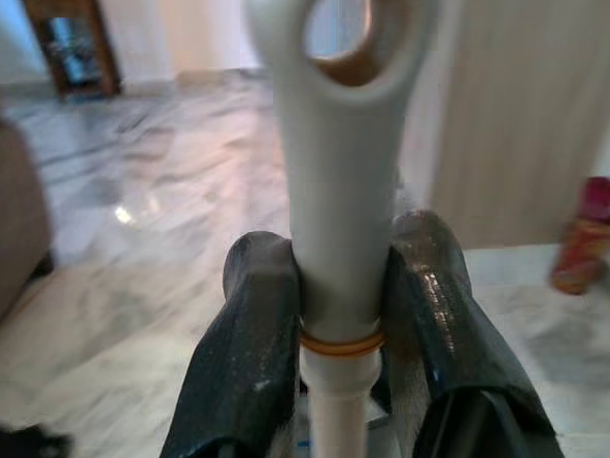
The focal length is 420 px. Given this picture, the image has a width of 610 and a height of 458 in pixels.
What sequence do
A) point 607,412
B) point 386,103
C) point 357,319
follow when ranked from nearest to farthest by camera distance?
point 386,103 → point 357,319 → point 607,412

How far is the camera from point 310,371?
0.334 feet

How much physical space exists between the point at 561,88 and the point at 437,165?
0.325 metres

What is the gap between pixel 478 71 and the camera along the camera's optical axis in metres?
0.951

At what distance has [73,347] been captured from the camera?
3.385ft

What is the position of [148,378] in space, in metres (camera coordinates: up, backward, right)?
(-0.339, -0.955, -0.354)

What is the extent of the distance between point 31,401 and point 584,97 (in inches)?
56.95

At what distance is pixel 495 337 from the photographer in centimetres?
6.9

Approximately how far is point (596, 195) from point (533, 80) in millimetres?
299

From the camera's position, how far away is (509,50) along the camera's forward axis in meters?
0.925

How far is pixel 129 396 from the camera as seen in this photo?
0.924m

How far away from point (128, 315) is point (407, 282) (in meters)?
1.163

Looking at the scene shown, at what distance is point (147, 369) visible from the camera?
97.1 centimetres

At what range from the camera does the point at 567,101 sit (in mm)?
998

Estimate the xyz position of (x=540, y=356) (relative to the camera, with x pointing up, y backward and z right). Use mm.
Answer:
(-291, -949, 538)

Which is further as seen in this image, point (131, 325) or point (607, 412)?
point (131, 325)

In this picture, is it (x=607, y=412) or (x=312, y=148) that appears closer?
(x=312, y=148)

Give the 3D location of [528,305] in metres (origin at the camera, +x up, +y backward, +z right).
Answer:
(-0.198, -1.068, 0.573)

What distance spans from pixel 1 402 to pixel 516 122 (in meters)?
1.353

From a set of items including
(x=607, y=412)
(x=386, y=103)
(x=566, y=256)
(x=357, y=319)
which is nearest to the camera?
(x=386, y=103)

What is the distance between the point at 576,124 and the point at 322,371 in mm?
1189

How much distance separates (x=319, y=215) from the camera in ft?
0.256

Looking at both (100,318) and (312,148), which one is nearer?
(312,148)
